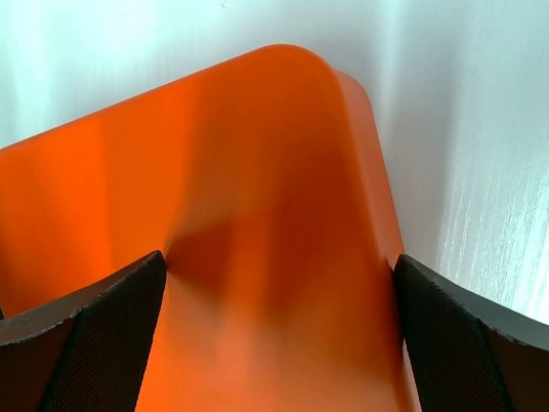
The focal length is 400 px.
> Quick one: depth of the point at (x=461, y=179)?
I'd say 16.9cm.
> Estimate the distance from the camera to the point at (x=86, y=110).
It's 24.0cm away.
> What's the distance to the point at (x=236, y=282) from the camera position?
The camera is 14.0cm from the point at (x=236, y=282).
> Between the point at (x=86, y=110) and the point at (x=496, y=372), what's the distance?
Straight line: 24.2cm.
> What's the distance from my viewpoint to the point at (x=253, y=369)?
14.2cm or so.
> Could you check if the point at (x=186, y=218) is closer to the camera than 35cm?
yep
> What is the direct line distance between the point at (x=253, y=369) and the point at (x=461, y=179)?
My estimate is 11.5cm.
